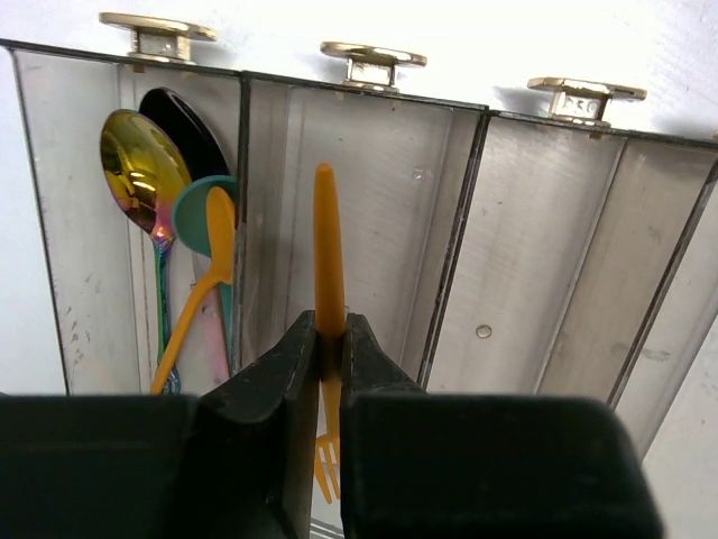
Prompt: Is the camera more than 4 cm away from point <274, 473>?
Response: Yes.

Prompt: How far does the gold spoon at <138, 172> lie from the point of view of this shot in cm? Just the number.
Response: 18.7

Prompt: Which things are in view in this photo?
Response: The photo shows a gripper holding a utensil, a divided clear organiser with metallic knobs, and several spoons in one compartment, all on a pale surface.

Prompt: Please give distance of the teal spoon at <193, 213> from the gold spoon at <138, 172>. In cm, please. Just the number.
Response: 2.8

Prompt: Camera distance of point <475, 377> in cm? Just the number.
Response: 24.9

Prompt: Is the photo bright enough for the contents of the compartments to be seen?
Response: Yes, the scene is brightly lit and the contents of the compartments are clearly visible.

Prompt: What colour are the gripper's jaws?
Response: The gripper's jaws are black.

